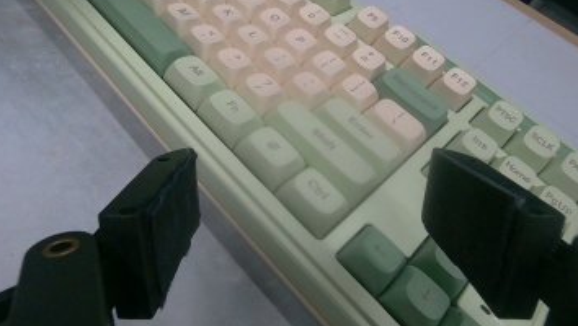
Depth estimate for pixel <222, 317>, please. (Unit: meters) ~0.121 meters
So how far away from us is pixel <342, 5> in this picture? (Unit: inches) ~7.9 inches
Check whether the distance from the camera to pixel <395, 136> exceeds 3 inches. Yes
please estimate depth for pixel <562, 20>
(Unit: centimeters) ~132.8 centimeters
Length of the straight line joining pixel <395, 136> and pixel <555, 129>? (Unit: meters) ~0.169 meters
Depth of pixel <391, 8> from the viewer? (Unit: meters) ~0.290 meters
